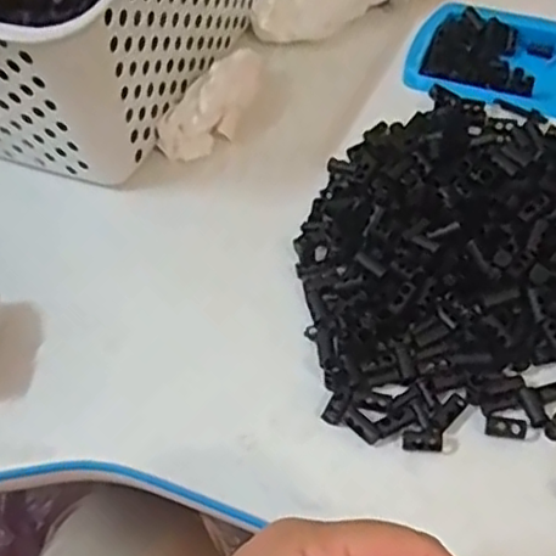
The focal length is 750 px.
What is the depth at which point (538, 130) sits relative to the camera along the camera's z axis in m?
0.447

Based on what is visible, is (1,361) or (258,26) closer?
(1,361)

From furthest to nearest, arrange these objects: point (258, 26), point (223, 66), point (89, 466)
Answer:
point (258, 26) > point (223, 66) > point (89, 466)

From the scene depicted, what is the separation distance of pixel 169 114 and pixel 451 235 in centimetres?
18.8

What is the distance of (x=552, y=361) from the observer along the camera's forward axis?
35.2 centimetres

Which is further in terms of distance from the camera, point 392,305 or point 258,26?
point 258,26

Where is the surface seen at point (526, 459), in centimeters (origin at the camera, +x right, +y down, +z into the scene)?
(11.1, 8.1, 32.6)

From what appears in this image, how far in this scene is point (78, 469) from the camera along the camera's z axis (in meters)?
0.353

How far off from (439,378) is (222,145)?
0.685 ft

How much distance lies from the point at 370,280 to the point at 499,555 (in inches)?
5.74

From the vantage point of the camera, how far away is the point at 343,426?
0.343 m

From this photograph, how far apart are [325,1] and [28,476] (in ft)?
1.199

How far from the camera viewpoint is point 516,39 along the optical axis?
0.519 meters

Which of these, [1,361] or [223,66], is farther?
[223,66]

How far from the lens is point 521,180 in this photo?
0.408 m

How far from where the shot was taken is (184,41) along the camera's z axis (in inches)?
18.15

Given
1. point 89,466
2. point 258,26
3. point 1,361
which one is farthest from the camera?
point 258,26

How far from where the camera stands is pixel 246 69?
1.593 feet

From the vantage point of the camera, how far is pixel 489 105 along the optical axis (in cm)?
46.5

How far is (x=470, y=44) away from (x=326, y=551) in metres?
0.400

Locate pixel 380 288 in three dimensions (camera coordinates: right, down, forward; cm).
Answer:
(5.1, 0.6, 37.7)

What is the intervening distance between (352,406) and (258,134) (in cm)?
19.9

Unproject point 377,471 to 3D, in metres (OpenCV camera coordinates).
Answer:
(0.045, 0.087, 0.328)
